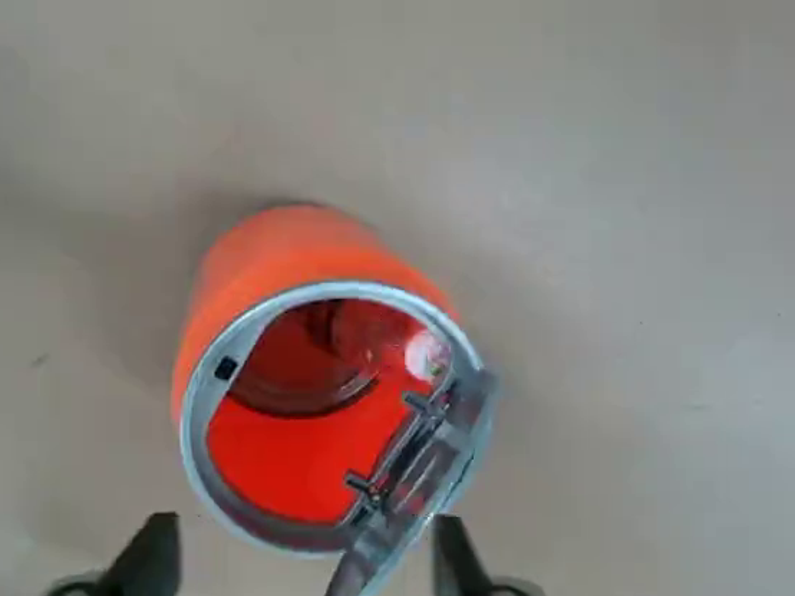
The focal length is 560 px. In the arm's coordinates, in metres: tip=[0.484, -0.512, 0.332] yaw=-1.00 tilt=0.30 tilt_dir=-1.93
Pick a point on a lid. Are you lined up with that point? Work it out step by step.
Lid: at (408, 487)
Spot straight below the gripper: (259, 271)
Gap right in the image ≈ 0.062 m
Gap up in the image ≈ -0.063 m
Image right, in the arm's axes = (cos(yaw), sin(yaw)) = (cos(-1.00), sin(-1.00)) = (0.540, -0.841)
Image up, in the arm's axes = (-sin(yaw), cos(yaw)) = (0.841, 0.540)
Move = gap right × image right + gap up × image up = 0.062 × (0.540, -0.841) + (-0.063) × (0.841, 0.540) = (-0.020, -0.086) m
Target = tip + move = (0.484, -0.512) + (-0.020, -0.086) = (0.464, -0.598) m
Distance to move = √((-0.020)² + (-0.086)²) = 0.088 m
Lined up (within 0.02 m)? 0.088 ≥ 0.02, so no
